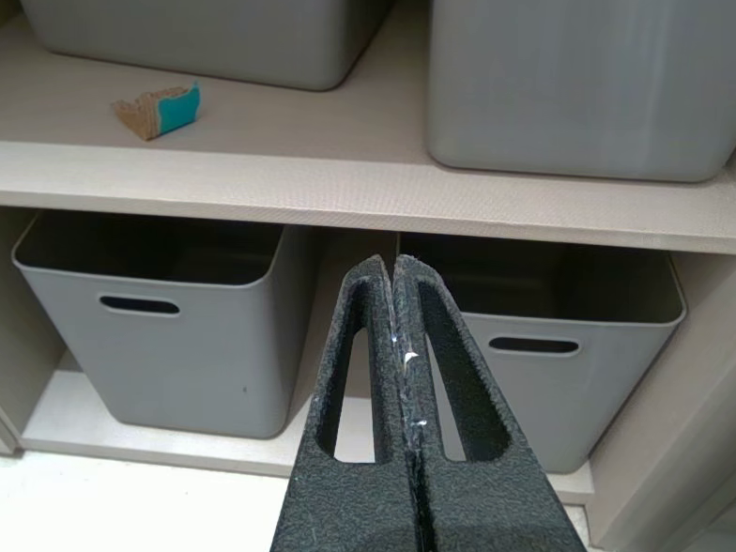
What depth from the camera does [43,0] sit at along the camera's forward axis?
1.835ft

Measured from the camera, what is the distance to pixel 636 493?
63.1 cm

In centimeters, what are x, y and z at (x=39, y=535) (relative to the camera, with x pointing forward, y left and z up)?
(69.6, 39.5, -31.1)

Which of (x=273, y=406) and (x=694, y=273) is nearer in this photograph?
(x=694, y=273)

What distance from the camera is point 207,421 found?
0.736 metres

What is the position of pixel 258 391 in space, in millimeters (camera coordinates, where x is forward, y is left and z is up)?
(674, 125, -130)

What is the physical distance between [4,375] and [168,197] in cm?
41.2

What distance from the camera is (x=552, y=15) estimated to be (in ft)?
1.266

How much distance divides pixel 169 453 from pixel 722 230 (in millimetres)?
646

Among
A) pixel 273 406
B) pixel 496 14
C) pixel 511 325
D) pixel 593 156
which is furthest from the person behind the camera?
pixel 273 406

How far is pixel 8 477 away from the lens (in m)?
0.743

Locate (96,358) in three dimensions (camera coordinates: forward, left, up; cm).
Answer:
(65.1, 30.1, -9.0)

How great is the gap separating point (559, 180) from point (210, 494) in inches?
22.09

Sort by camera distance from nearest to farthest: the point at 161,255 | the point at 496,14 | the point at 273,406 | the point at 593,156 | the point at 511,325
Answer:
the point at 496,14 → the point at 593,156 → the point at 511,325 → the point at 273,406 → the point at 161,255

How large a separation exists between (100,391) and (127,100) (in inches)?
13.98

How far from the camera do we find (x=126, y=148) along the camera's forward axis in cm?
50.2

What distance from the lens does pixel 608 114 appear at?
17.12 inches

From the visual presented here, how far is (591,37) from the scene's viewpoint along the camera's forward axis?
39.5cm

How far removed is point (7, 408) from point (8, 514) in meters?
0.133

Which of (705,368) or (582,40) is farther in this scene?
(705,368)

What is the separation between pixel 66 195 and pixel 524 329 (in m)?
0.393

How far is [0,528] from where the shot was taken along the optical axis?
697 millimetres

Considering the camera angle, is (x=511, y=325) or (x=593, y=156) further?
(x=511, y=325)
